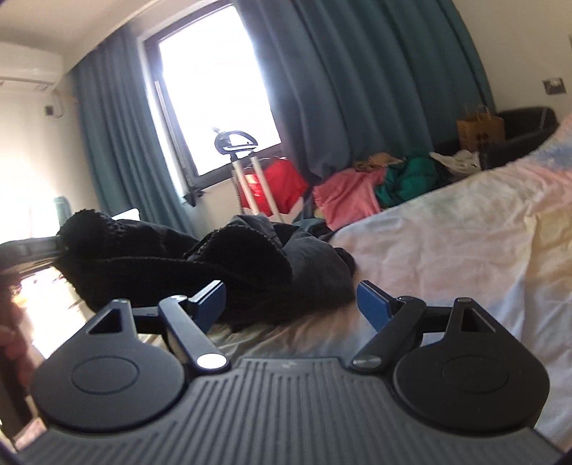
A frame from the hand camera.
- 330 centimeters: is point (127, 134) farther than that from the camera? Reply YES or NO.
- NO
